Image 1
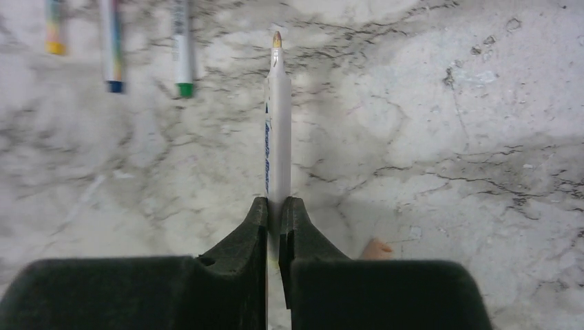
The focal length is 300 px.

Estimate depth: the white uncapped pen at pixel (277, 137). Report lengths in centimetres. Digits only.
13.9
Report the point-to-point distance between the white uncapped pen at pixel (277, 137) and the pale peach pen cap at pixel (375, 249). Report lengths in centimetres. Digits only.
8.9
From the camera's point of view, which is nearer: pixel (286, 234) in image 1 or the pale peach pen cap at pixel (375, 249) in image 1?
pixel (286, 234) in image 1
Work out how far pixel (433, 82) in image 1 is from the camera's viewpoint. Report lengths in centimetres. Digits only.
15.5
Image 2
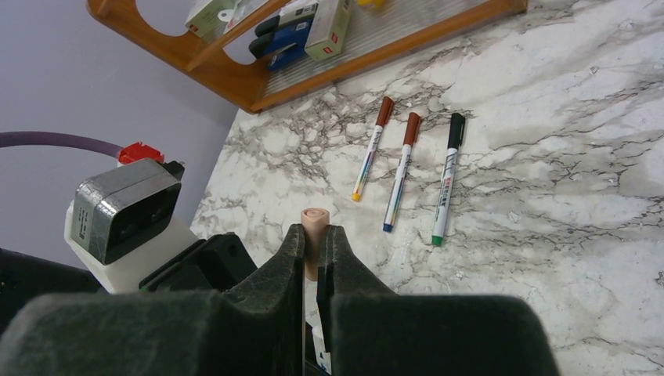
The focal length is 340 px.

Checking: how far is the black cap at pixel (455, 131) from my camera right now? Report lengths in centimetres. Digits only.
35.0
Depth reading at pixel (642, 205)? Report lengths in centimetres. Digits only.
23.7
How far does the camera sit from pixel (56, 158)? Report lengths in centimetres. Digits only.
57.9
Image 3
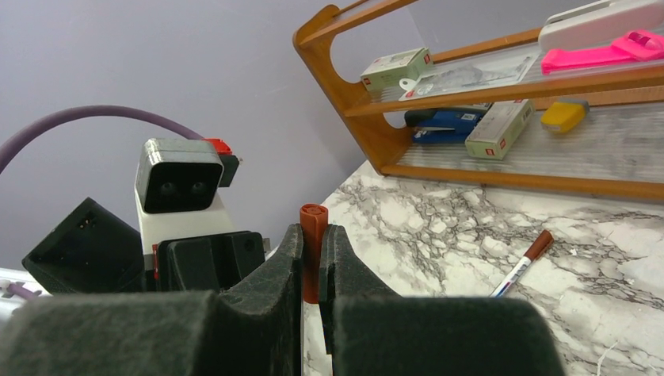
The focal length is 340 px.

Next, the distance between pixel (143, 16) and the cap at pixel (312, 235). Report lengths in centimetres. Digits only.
59.5
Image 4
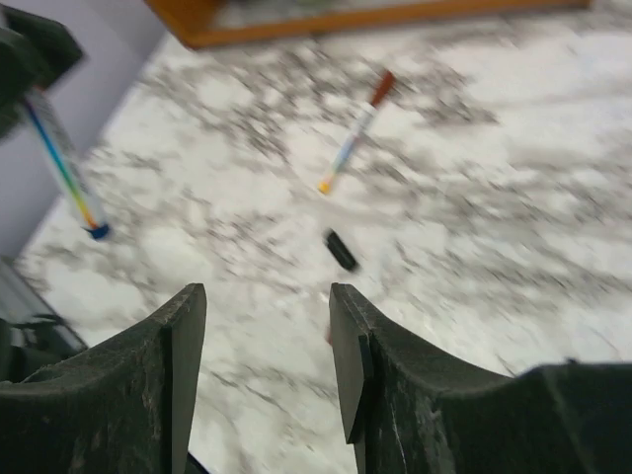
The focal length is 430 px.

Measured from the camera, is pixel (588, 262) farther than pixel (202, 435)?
no
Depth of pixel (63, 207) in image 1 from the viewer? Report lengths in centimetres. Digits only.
25.1
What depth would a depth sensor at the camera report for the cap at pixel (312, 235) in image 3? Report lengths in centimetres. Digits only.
13.3
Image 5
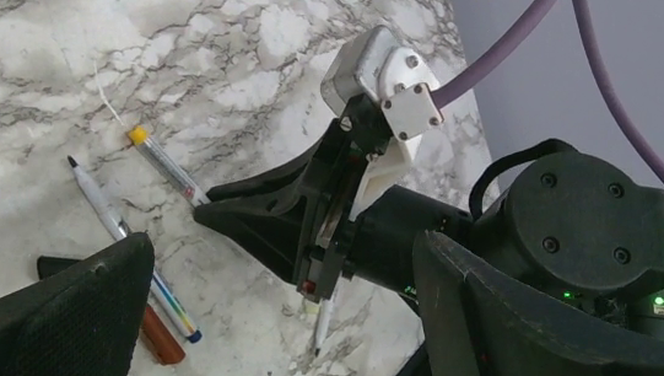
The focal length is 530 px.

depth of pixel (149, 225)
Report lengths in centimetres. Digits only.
32.0
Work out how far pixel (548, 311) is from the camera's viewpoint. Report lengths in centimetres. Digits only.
9.0
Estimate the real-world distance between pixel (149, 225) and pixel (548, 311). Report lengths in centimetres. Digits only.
27.3
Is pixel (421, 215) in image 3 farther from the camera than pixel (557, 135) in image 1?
yes
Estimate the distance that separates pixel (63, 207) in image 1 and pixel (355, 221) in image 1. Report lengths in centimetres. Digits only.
24.5
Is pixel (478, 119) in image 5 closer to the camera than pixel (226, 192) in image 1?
no
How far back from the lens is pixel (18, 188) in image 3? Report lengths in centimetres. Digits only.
52.9
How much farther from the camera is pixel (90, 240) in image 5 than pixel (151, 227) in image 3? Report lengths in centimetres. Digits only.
8.7
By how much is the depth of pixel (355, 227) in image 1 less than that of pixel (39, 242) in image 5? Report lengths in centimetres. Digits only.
9.1
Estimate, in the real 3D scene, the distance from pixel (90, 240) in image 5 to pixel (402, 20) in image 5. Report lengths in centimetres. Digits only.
45.5
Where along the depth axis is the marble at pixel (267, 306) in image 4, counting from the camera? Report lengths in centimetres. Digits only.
39.4
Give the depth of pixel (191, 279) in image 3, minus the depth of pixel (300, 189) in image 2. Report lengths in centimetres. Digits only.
-31.9
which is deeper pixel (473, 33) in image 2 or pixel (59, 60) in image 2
pixel (59, 60) in image 2
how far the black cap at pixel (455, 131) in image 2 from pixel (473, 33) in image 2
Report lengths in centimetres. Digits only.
13.5
